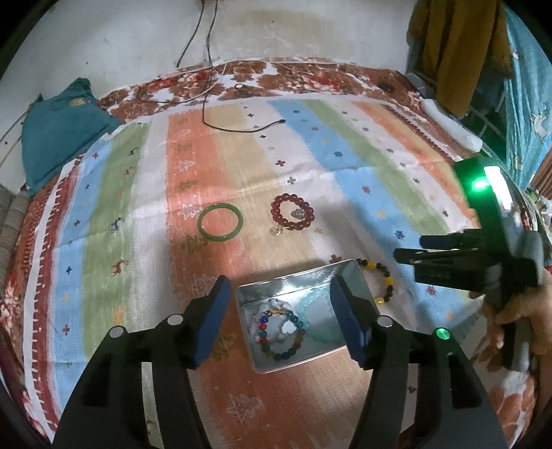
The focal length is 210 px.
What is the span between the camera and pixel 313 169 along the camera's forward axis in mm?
415

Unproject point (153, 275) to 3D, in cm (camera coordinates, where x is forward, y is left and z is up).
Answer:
(25.8, 18.0, -6.8)

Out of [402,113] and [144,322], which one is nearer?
[144,322]

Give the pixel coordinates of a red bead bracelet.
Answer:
(292, 215)

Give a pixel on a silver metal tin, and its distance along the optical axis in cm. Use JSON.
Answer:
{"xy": [262, 287], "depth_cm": 22.6}

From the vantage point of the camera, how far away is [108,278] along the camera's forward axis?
0.801 feet

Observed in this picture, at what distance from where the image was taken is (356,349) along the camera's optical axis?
0.221 ft

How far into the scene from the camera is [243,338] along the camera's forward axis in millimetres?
228

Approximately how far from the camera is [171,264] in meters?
0.27

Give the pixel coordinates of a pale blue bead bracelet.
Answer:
(316, 311)

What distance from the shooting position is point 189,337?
66 millimetres

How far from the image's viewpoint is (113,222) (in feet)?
0.98

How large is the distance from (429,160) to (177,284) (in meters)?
0.73

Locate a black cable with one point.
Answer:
(242, 132)

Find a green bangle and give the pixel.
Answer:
(221, 222)

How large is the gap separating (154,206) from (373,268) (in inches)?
14.83

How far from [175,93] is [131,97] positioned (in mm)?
218

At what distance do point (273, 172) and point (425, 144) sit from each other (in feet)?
1.99

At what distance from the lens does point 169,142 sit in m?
0.44

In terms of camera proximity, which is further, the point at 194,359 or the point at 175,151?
the point at 175,151

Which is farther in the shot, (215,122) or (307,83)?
(307,83)

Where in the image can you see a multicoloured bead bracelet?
[280,330]

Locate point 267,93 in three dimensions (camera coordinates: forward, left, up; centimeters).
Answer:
(64.9, 4.6, 48.3)
